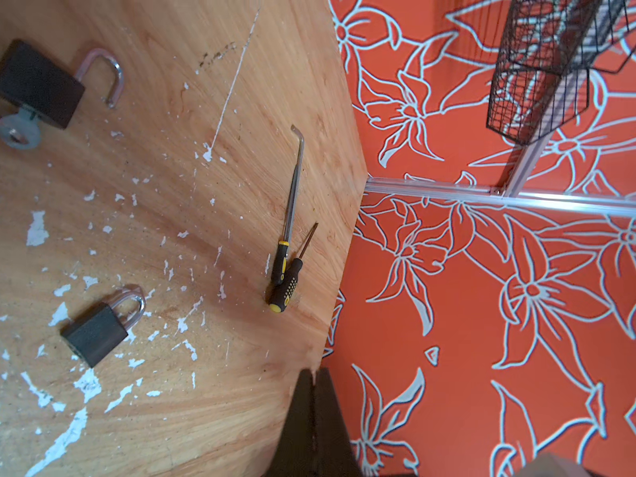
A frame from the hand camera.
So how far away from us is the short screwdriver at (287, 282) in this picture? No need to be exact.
Somewhere near 41 cm.
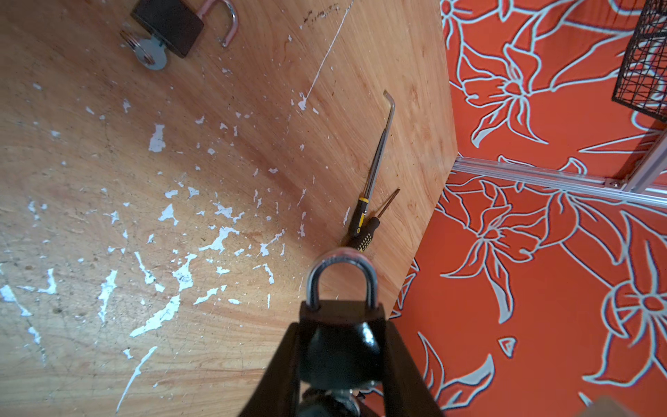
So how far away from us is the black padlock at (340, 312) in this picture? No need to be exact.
Somewhere near 9 cm.
